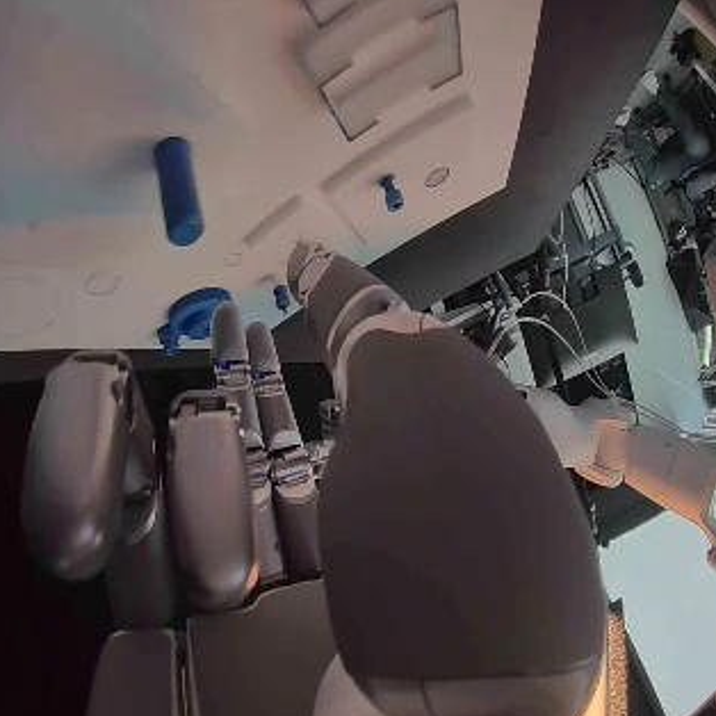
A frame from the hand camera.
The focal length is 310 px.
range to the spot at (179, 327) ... 251 millimetres
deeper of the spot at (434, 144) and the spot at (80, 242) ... the spot at (434, 144)
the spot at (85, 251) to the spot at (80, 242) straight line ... 9 millimetres
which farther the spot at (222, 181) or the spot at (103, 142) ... the spot at (222, 181)
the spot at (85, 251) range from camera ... 136 millimetres
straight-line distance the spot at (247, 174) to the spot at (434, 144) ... 128 millimetres
